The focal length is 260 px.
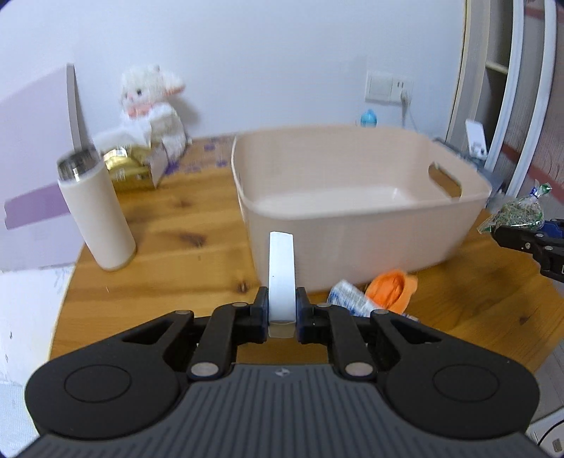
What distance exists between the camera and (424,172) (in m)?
0.37

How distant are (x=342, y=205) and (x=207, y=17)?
0.52 metres

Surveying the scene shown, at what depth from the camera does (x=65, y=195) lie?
0.692ft

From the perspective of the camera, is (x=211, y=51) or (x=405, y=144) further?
(x=211, y=51)

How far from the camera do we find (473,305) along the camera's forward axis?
24.8cm

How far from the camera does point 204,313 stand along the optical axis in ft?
0.83

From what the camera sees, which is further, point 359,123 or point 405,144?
point 359,123

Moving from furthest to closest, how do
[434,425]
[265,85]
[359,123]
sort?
[359,123] → [265,85] → [434,425]

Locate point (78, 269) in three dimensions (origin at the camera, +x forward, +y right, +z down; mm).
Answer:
(285, -288, 57)

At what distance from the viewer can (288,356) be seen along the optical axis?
21.9 cm

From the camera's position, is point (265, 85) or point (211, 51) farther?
point (265, 85)

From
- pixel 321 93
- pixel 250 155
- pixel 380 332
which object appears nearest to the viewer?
pixel 380 332

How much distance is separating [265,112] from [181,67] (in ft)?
0.82

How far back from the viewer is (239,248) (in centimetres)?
32.8

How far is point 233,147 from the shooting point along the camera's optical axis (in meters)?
0.28

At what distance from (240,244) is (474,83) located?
99.3cm

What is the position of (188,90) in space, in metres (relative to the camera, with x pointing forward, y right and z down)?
(0.546, -0.230, -0.336)

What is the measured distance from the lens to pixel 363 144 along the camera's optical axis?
0.38 m

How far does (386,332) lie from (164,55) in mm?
665

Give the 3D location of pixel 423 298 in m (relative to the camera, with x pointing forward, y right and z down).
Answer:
(0.264, 0.161, 0.080)

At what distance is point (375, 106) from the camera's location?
0.69m

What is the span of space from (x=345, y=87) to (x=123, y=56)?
58.4 cm

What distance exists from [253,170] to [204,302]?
0.624 ft
